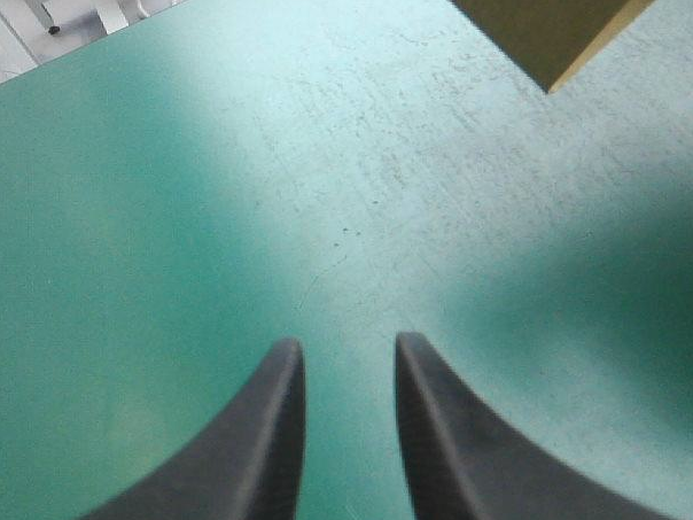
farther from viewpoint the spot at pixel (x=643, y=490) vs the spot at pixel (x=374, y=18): The spot at pixel (x=374, y=18).
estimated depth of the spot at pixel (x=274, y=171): 43.7 cm.
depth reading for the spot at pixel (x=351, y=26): 52.7 cm.
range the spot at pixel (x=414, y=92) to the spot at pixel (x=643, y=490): 31.3 cm.
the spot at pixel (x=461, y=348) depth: 31.2 cm.
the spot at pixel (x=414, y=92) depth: 44.8 cm.
